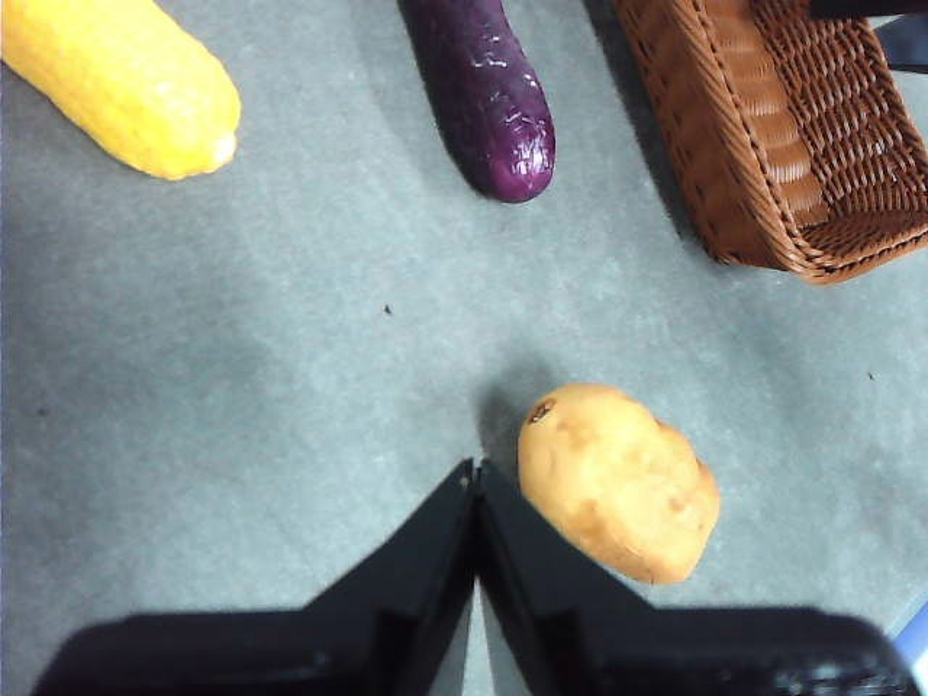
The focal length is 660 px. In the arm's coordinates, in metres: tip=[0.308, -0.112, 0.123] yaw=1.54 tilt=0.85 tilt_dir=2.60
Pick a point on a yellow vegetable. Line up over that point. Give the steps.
Yellow vegetable: at (614, 477)
Going straight down, the gripper lands at: (313, 530)
Error right in the picture ≈ 0.091 m
Error up in the picture ≈ 0.017 m
Picture right, in the arm's axes = (cos(yaw), sin(yaw)) = (cos(1.54), sin(1.54)) = (0.031, 1.000)
Picture up, in the arm's axes = (-sin(yaw), cos(yaw)) = (-1.000, 0.031)
Move = error right * picture right + error up * picture up = 0.091 * (0.031, 1.000) + 0.017 * (-1.000, 0.031) = (-0.014, 0.092) m
Target = tip + move = (0.308, -0.112) + (-0.014, 0.092) = (0.294, -0.020) m
Distance to move = sqrt((-0.014)^2 + 0.092^2) = 0.093 m
Lined up already (within 0.02 m)? 0.093 >= 0.02, so no
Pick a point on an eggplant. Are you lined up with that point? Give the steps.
Eggplant: at (479, 76)
Going straight down, the gripper lands at: (313, 530)
Error right in the picture ≈ 0.044 m
Error up in the picture ≈ 0.183 m
Picture right, in the arm's axes = (cos(yaw), sin(yaw)) = (cos(1.54), sin(1.54)) = (0.031, 1.000)
Picture up, in the arm's axes = (-sin(yaw), cos(yaw)) = (-1.000, 0.031)
Move = error right * picture right + error up * picture up = 0.044 * (0.031, 1.000) + 0.183 * (-1.000, 0.031) = (-0.182, 0.050) m
Target = tip + move = (0.308, -0.112) + (-0.182, 0.050) = (0.126, -0.062) m
Distance to move = sqrt((-0.182)^2 + 0.050^2) = 0.189 m
Lined up (within 0.02 m)? 0.189 >= 0.02, so no
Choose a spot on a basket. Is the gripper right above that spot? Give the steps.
Basket: at (798, 148)
Going straight down, the gripper lands at: (313, 530)
Error right in the picture ≈ 0.308 m
Error up in the picture ≈ 0.261 m
Picture right, in the arm's axes = (cos(yaw), sin(yaw)) = (cos(1.54), sin(1.54)) = (0.031, 1.000)
Picture up, in the arm's axes = (-sin(yaw), cos(yaw)) = (-1.000, 0.031)
Move = error right * picture right + error up * picture up = 0.308 * (0.031, 1.000) + 0.261 * (-1.000, 0.031) = (-0.251, 0.316) m
Target = tip + move = (0.308, -0.112) + (-0.251, 0.316) = (0.057, 0.204) m
Distance to move = sqrt((-0.251)^2 + 0.316^2) = 0.404 m
Lined up (within 0.02 m)? 0.404 >= 0.02, so no
